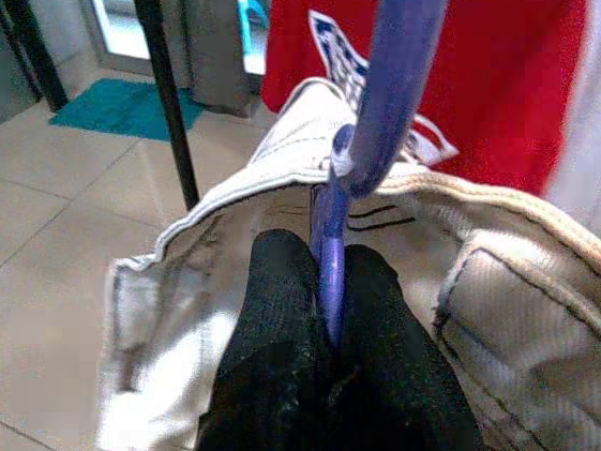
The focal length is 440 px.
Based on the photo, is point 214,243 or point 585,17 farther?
point 585,17

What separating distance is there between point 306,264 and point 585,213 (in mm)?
335

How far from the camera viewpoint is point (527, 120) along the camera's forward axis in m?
0.32

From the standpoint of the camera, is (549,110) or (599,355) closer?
(599,355)

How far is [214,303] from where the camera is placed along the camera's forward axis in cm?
13.4

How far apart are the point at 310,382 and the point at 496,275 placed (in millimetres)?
47

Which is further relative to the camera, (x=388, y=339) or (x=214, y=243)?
(x=214, y=243)

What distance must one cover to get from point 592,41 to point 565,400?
28.4 centimetres

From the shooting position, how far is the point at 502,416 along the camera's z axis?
0.10 meters

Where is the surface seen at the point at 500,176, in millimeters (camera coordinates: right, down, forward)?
(162, -40, 358)

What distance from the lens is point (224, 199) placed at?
103 millimetres

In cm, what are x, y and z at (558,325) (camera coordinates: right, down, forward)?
(4.7, 1.8, 8.1)

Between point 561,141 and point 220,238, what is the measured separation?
29.4cm

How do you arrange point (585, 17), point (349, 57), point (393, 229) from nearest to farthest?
point (393, 229), point (585, 17), point (349, 57)

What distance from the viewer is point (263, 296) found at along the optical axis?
6.9cm

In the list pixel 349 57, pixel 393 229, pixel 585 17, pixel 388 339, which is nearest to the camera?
pixel 388 339

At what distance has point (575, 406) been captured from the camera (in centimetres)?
8.4

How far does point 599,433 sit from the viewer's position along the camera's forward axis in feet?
0.27

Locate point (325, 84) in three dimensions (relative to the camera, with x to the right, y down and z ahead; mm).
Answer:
(11, -65, 201)

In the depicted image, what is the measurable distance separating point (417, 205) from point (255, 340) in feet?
0.15

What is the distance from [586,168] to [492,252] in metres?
0.29

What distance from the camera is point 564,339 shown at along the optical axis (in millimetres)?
82

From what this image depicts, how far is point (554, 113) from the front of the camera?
1.017 feet
